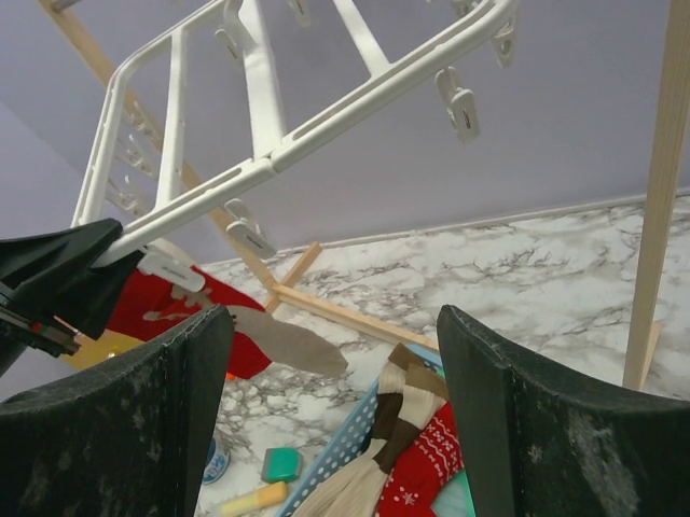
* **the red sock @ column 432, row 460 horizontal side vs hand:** right
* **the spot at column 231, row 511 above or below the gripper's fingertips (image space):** below
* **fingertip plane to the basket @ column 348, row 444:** 8.4 cm
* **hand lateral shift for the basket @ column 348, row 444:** right by 0.7 cm
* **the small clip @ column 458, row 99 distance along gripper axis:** 15.9 cm
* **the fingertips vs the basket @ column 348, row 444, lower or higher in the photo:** higher
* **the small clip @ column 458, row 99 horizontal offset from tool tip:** right by 7.4 cm
